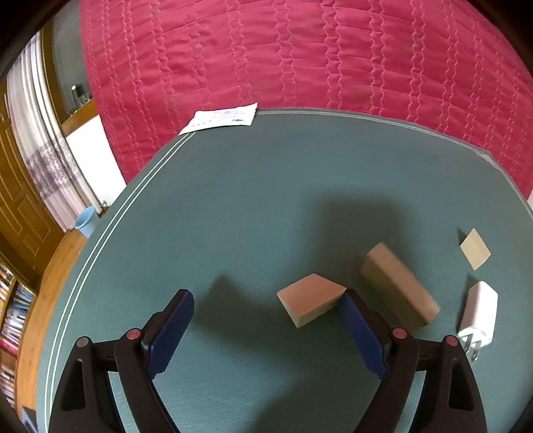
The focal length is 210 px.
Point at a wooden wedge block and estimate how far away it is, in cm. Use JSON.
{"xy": [311, 299], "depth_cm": 10.8}
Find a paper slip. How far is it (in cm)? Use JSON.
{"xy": [221, 118], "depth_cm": 35.1}
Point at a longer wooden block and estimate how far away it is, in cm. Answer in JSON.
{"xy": [398, 286], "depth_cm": 9.8}
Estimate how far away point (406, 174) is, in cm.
20.5
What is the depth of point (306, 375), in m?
0.097
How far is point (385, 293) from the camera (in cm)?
11.2
